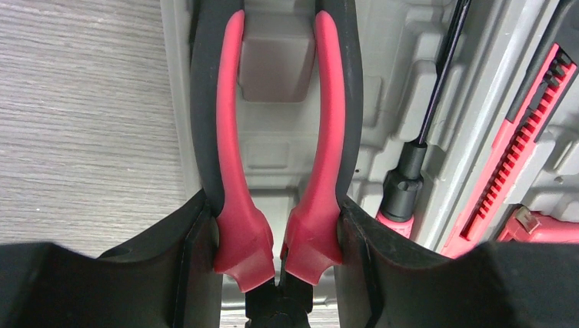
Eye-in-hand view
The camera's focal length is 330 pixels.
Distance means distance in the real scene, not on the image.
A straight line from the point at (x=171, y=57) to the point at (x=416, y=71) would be 9 cm long.
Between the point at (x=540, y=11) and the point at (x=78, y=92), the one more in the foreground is the point at (x=540, y=11).
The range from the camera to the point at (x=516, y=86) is 13 cm.
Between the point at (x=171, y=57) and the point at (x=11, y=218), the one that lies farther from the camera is the point at (x=11, y=218).
